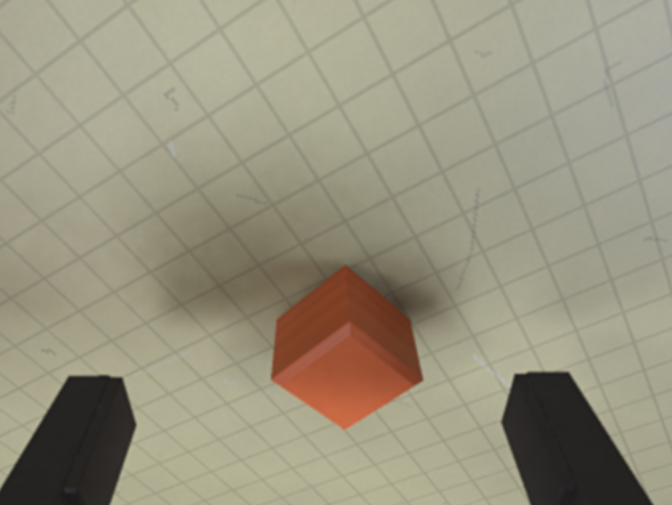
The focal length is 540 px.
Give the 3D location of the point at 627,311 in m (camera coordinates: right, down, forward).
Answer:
(0.067, 0.014, 0.127)

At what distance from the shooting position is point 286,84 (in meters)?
0.10

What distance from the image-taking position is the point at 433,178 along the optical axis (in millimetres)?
107

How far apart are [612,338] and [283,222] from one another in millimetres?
84

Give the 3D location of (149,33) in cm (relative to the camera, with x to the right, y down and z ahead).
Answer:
(-3.2, -3.7, 9.1)

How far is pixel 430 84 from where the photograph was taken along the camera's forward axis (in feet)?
0.32

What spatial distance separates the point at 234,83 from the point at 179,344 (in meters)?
0.07

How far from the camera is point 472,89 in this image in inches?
3.85

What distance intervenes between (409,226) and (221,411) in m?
0.07

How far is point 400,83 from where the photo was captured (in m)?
0.10

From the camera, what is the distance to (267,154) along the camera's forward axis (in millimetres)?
103

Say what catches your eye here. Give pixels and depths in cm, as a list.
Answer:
- cube (345,350): 10.2 cm

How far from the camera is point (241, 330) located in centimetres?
12.7

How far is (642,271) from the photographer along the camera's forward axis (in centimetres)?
12.1

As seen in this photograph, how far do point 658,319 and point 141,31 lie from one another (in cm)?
12.6
